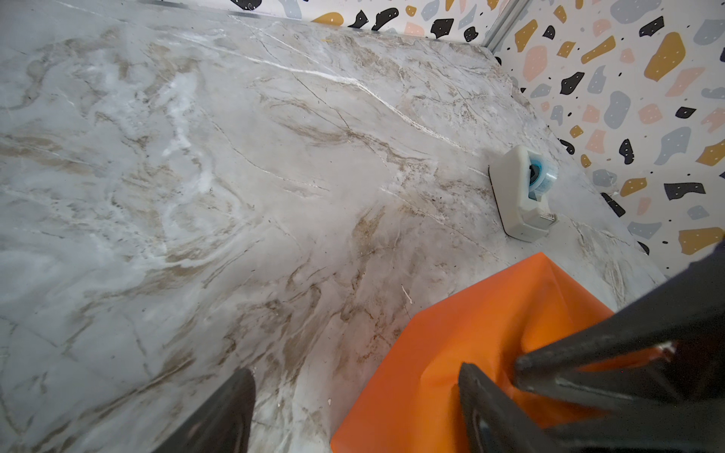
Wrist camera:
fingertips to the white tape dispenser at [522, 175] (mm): 339
